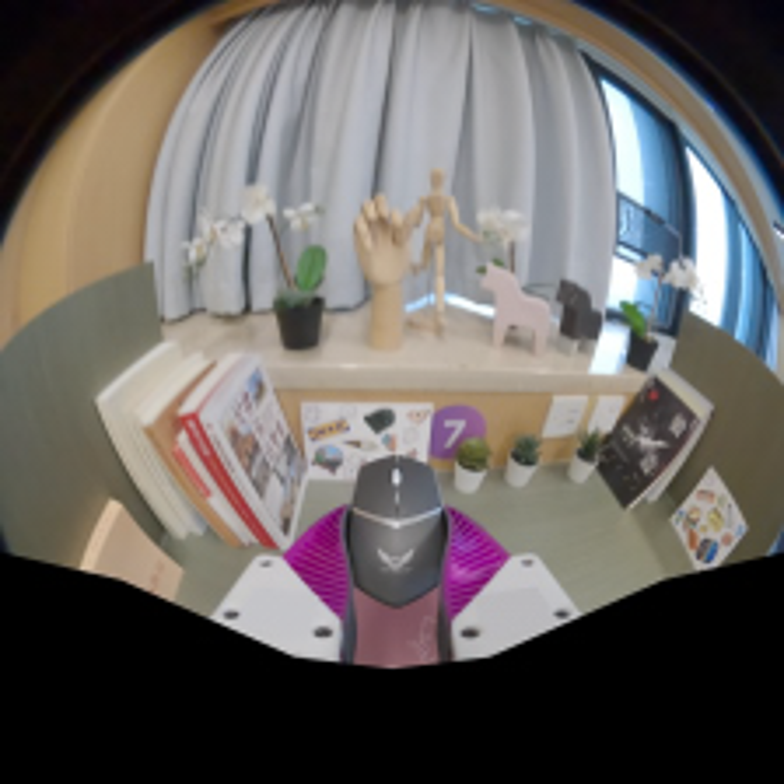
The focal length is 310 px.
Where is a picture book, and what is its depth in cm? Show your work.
Pixel: (337, 439)
Opposite edges: (306, 441), (428, 441)
Size in the image = 428 − 306 = 122 px
Real size ≈ 20.9 cm
Distance from the camera = focal length × real size / size in the image = 310 × 20.9 / 122 = 53.1 cm
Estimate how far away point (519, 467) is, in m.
0.505
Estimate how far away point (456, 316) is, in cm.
72.3
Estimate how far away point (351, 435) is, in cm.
50.4
